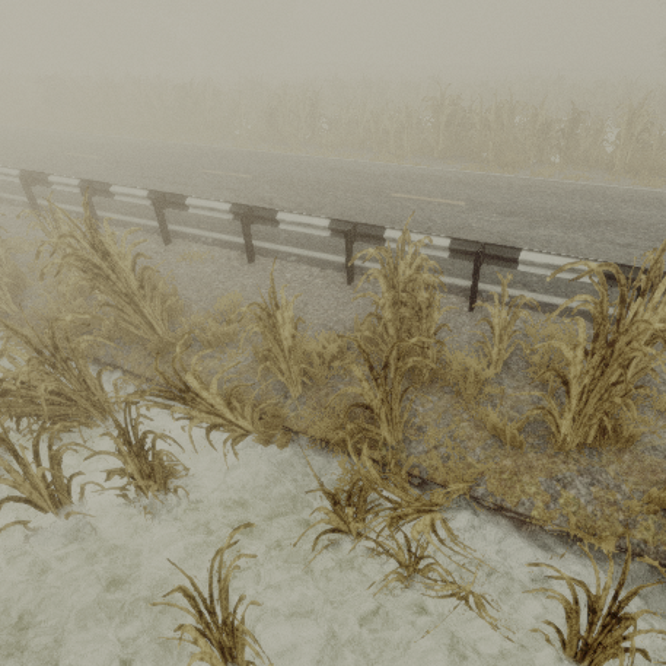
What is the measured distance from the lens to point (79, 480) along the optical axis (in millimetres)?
5427

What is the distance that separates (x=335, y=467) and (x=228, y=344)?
239 cm

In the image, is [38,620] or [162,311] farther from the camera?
[162,311]

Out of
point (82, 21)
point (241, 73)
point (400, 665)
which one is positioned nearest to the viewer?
point (400, 665)

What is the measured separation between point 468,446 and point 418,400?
0.81m

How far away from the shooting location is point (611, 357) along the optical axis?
371 cm

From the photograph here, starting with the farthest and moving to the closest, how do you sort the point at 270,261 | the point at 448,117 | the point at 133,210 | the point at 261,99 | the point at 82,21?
the point at 82,21 > the point at 261,99 > the point at 448,117 > the point at 133,210 > the point at 270,261

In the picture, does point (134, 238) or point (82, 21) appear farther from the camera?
point (82, 21)

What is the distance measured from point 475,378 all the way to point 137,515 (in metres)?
3.86

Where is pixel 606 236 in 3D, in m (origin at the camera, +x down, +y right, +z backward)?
(-1.73, 4.99, -8.12)

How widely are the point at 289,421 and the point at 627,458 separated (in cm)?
338

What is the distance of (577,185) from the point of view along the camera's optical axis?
37.7ft

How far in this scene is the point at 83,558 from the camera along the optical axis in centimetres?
453

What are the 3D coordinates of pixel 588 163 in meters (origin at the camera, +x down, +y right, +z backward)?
(-5.33, 8.13, -14.43)

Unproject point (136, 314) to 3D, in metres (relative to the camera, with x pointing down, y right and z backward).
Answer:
(-0.20, -2.29, -5.84)

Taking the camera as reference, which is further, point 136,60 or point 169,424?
point 136,60

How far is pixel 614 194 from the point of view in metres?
10.6

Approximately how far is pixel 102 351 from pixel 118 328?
368mm

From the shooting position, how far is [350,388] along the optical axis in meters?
3.66

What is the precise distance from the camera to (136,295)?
18.7 ft

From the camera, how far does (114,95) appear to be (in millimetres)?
23131

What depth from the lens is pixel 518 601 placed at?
3.63 metres
